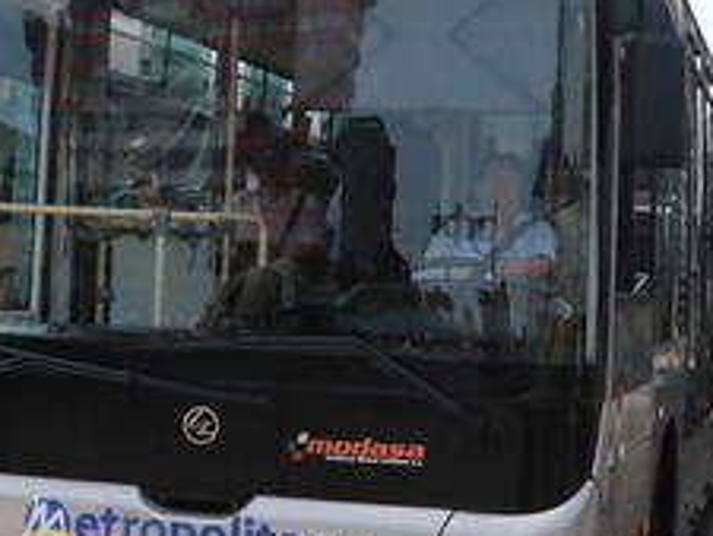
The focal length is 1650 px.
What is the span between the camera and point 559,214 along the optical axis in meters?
5.16

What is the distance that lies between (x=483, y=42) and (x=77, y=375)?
170 centimetres

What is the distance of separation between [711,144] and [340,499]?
5117 mm

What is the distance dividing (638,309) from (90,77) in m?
2.23

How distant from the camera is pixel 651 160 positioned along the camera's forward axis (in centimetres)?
528

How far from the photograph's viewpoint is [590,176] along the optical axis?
17.1ft

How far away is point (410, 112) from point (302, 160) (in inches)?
15.0

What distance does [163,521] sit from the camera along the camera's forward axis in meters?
5.28

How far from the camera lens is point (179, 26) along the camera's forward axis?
18.0ft

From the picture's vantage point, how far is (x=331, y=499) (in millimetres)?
5162

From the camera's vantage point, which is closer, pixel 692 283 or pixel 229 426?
pixel 229 426

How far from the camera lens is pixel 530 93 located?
5179 mm

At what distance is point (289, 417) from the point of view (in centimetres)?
520

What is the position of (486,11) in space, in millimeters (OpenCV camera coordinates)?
(412, -814, 5229)

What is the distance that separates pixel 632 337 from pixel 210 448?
1704 millimetres

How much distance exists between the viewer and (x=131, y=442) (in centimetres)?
535

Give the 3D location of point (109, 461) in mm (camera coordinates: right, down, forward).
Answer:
(-805, 628, 5377)

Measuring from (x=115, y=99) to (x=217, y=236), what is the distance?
0.62 m

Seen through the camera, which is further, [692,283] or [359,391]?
[692,283]

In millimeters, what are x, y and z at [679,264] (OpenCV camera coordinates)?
(1548, -16, 7949)

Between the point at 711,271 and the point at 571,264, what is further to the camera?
the point at 711,271
